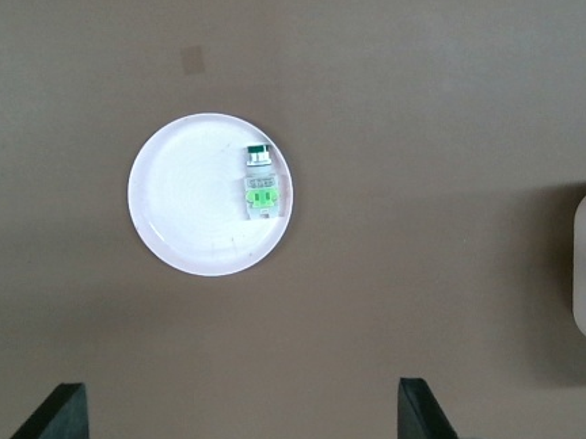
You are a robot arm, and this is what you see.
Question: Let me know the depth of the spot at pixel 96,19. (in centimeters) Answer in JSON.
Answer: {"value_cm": 56.3}

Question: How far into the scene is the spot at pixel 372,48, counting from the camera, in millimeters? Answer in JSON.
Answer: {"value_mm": 586}

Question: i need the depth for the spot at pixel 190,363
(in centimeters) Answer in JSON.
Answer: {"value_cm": 63.8}

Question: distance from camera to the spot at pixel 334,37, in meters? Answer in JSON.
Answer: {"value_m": 0.581}

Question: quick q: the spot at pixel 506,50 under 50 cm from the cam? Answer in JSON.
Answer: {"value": false}

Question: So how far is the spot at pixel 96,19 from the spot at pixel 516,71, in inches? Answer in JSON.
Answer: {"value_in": 18.8}

